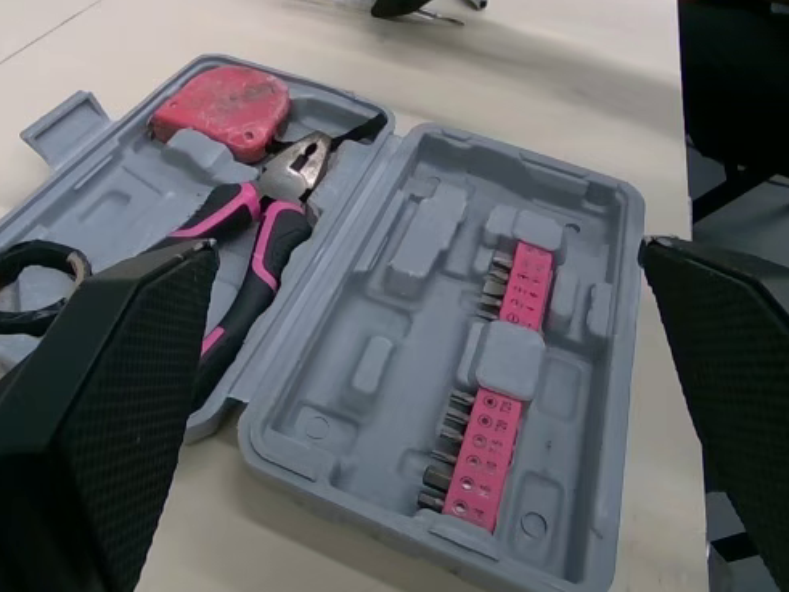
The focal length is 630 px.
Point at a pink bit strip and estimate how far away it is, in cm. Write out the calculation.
Pixel: (484, 457)
Edges: (468, 521), (501, 395)
Apparent span = √((501 - 468)² + (521 - 395)²) = 130 px
Physical span ≈ 4.4 cm
Distance from the camera = focal length · physical span / apparent span = 630 · 4.4 / 130 = 21.3 cm
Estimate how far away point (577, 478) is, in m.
0.212
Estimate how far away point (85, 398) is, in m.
0.060
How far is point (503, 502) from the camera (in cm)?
20.2
